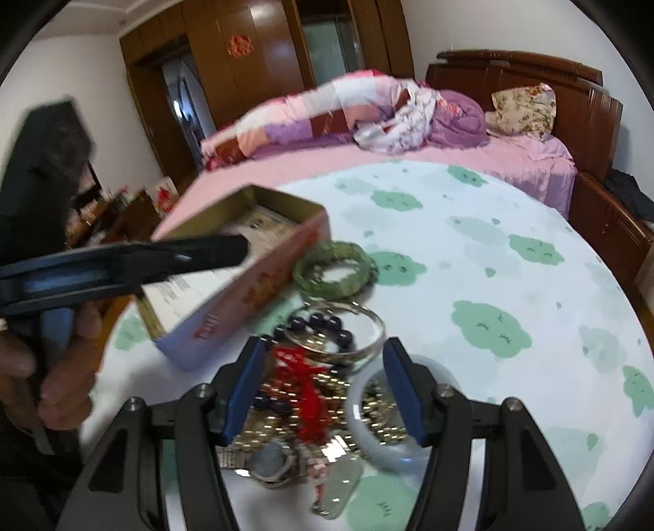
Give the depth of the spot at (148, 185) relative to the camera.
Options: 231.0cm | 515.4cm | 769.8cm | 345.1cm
231.0cm
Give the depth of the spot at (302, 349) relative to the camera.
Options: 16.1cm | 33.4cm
16.1cm
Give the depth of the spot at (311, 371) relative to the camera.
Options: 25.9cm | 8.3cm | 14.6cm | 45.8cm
14.6cm
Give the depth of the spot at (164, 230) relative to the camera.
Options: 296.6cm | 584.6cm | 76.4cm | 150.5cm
76.4cm
